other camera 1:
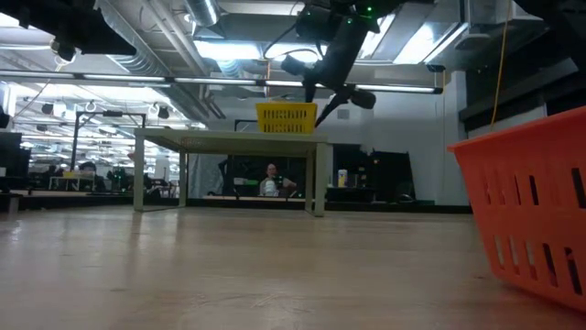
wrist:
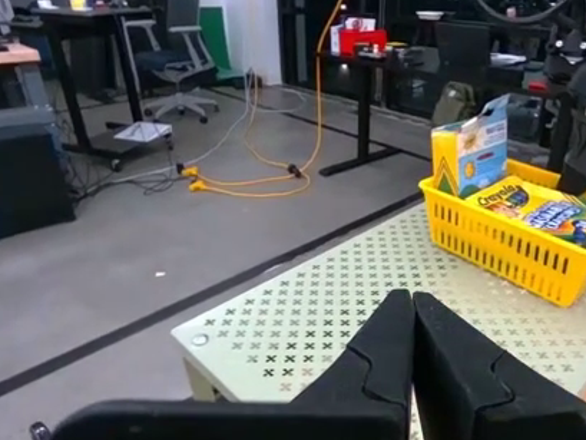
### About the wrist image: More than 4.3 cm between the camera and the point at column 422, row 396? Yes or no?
yes

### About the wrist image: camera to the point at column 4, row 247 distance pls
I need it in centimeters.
184.7 cm

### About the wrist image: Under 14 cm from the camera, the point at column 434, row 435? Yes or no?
yes

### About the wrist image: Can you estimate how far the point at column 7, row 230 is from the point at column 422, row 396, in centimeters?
208.8 cm

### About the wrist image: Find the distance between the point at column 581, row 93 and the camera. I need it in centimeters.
29.5 cm

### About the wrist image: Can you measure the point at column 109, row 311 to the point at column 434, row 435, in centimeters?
152.2 cm

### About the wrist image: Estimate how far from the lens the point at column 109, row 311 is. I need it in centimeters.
147.0 cm

